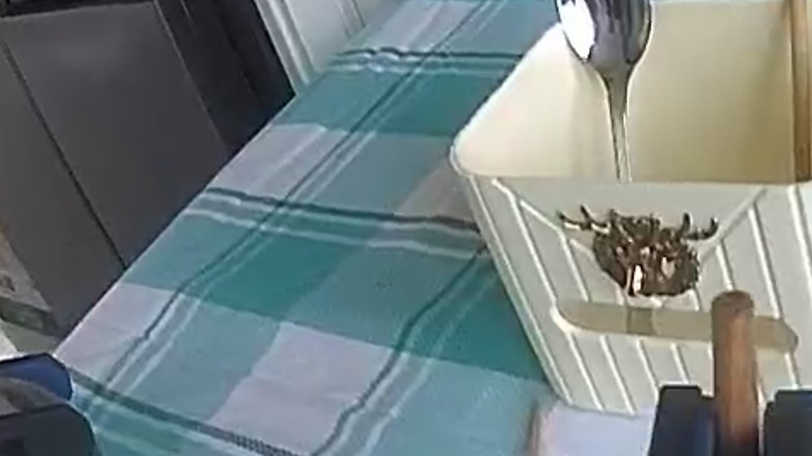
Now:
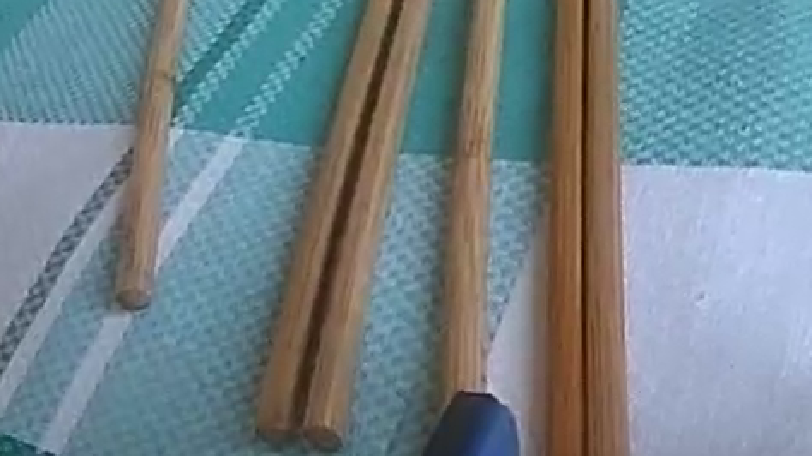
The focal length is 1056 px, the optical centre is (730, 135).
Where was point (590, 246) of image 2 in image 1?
out of view
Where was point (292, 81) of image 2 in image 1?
out of view
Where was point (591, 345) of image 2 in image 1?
out of view
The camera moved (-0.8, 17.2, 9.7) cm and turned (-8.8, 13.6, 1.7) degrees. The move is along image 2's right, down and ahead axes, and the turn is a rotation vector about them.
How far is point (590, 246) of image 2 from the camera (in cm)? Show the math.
Match in image 1: out of view, so can't triangulate
Estimated depth ≈ 16.7 cm
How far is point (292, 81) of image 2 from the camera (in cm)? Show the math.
Match in image 1: out of view, so can't triangulate
Estimated depth ≈ 20.8 cm
